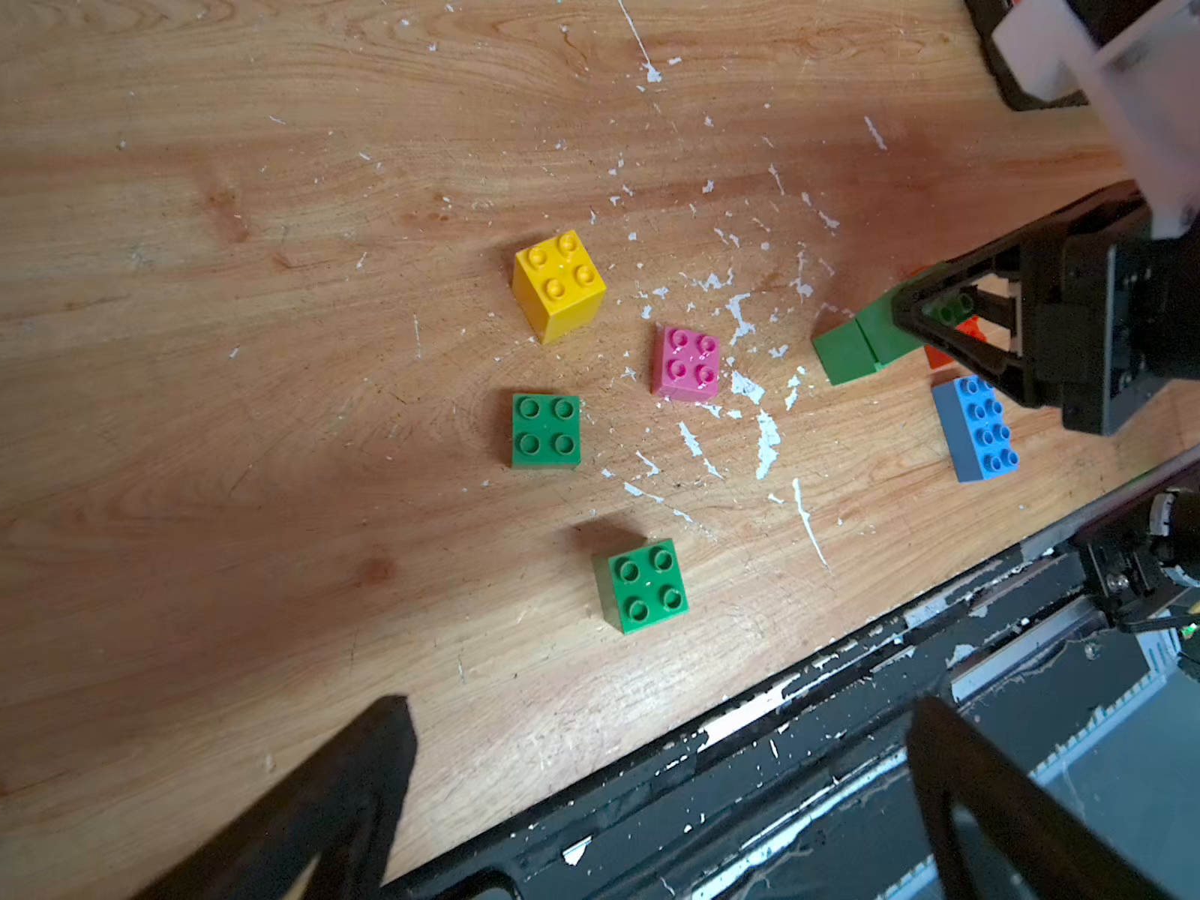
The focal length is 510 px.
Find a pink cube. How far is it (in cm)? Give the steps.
Pixel: (685, 373)
Opposite edges: (683, 399), (693, 331)
Size in the image = √((693 - 683)² + (399 - 331)²) = 69 px
Real size ≈ 3.5 cm
Depth = focal length · real size / size in the image = 510 · 3.5 / 69 = 25.9 cm
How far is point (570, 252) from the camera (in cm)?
23.4
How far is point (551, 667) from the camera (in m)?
0.236
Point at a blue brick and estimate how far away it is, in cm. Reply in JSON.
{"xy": [970, 410], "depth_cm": 32.2}
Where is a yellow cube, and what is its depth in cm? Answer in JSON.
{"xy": [560, 289], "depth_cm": 23.1}
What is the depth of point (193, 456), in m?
0.209
